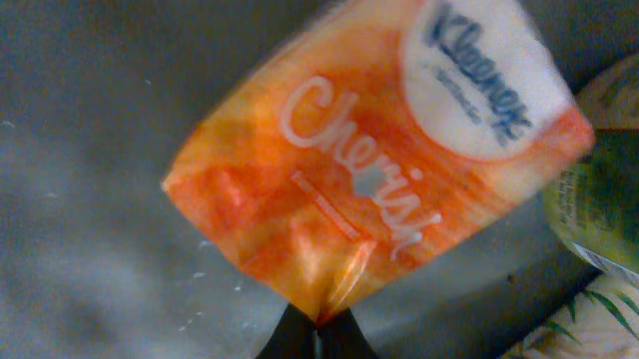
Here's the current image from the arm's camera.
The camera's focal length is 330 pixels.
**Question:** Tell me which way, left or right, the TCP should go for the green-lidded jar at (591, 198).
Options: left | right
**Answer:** right

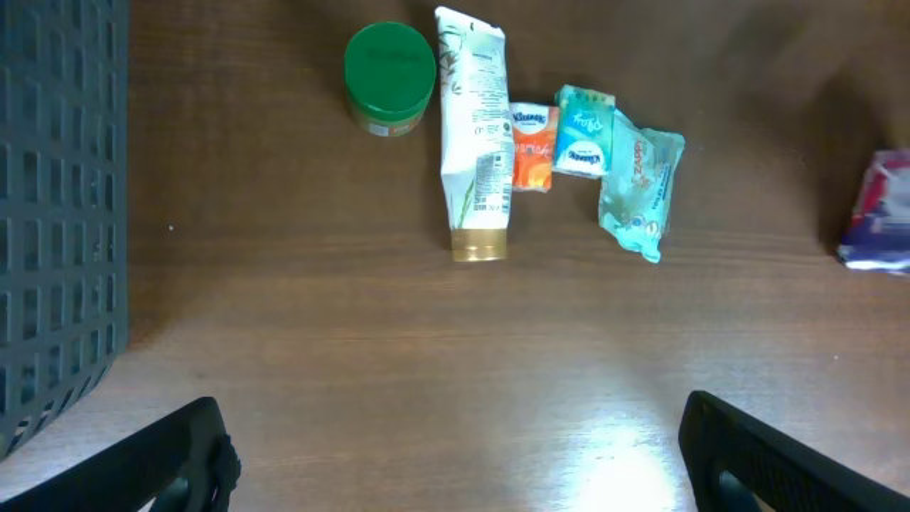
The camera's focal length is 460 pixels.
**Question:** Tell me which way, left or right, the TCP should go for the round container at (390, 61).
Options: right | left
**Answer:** left

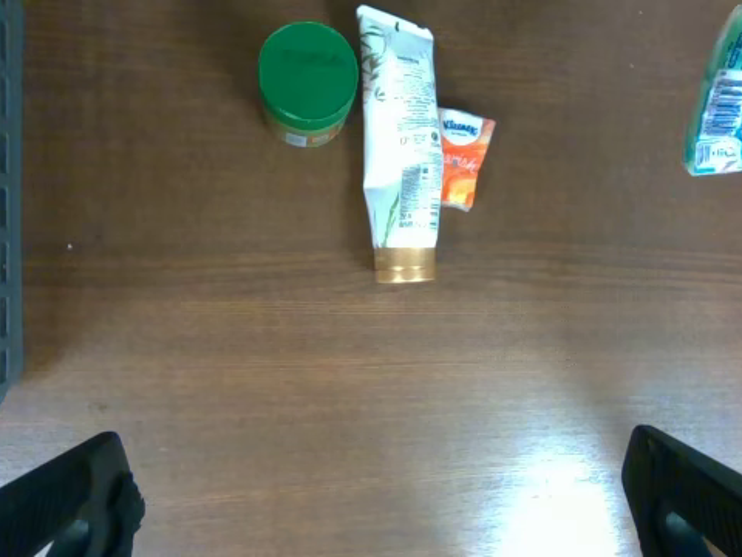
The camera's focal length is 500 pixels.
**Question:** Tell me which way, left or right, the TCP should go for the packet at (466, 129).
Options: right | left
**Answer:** right

